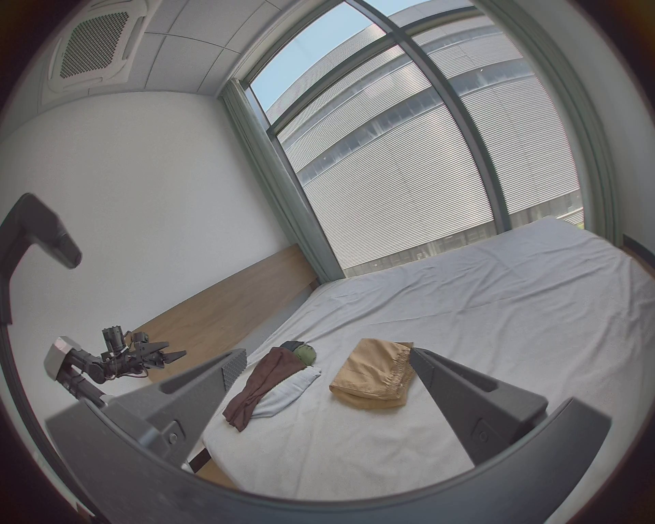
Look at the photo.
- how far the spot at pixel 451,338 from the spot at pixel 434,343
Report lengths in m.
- 0.056 m
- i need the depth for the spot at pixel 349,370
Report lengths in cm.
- 52.2 cm
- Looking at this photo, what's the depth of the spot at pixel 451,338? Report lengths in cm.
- 46.8 cm
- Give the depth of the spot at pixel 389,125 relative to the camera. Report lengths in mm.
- 1067 mm
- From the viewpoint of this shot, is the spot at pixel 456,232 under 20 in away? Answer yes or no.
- No
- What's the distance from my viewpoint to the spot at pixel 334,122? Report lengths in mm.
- 1239 mm
